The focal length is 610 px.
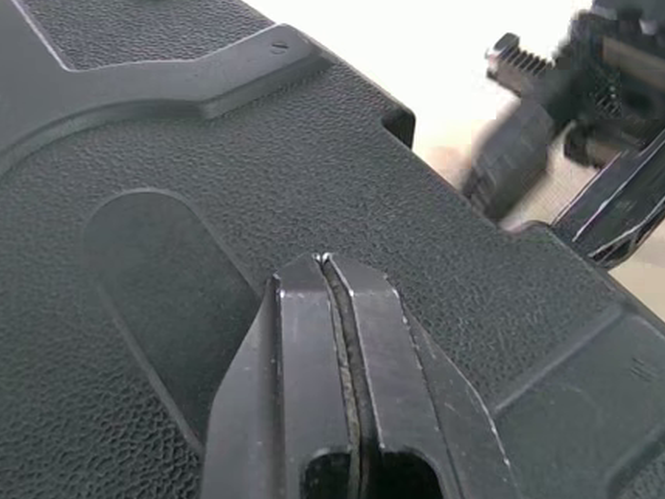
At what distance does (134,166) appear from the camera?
0.448ft

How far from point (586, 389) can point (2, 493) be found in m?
0.099

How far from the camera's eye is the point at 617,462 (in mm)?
108

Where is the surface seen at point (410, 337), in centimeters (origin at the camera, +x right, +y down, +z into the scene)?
(0.9, 1.0, 7.3)

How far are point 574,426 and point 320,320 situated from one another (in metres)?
0.060

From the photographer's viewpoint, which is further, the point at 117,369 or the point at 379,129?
the point at 379,129

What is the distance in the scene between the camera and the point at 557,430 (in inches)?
4.23

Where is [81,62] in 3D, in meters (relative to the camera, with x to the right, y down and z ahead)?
(-0.065, -0.049, 0.155)

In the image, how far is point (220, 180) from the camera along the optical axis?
5.37 inches

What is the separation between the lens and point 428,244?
0.129m

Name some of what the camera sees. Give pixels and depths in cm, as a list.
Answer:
- textured lid (10,182): 13.0 cm

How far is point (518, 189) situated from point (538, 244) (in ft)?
0.112

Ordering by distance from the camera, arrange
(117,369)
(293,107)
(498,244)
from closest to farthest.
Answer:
(117,369) < (498,244) < (293,107)

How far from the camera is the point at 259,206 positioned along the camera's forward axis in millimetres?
133

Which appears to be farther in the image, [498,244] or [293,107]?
[293,107]

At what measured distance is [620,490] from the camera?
106 millimetres

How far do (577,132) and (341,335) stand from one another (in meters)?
0.136

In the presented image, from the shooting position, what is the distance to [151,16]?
0.561ft
